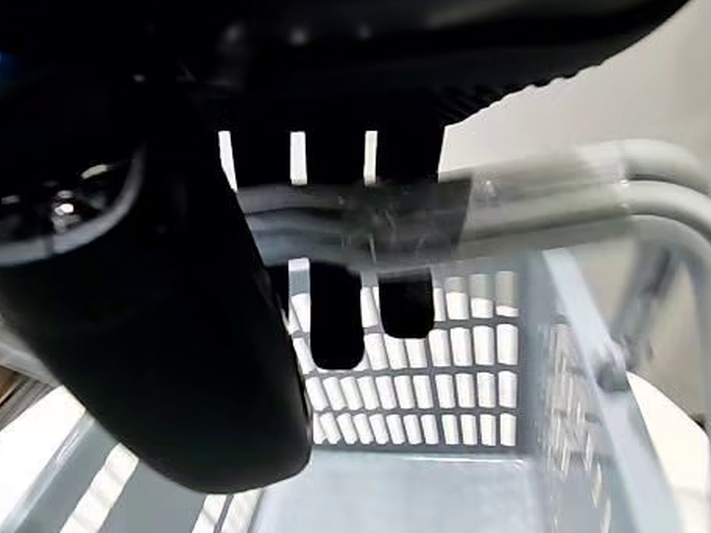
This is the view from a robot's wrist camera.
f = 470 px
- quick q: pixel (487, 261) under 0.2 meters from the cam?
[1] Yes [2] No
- 1
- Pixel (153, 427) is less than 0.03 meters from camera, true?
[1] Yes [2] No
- 2
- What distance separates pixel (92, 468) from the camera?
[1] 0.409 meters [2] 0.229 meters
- 2
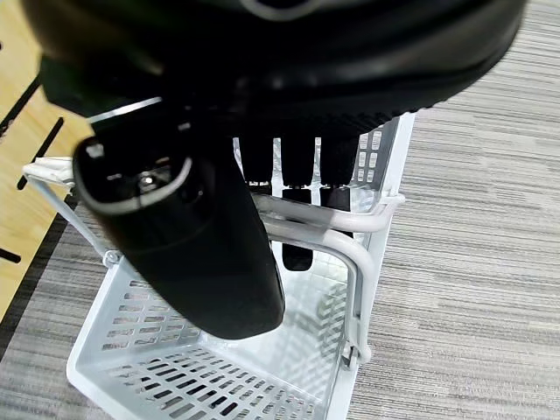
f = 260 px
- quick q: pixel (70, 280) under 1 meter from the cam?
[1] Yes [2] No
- 1
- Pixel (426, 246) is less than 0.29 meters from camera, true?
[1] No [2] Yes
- 1
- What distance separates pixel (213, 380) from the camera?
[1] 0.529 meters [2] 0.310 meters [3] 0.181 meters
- 2
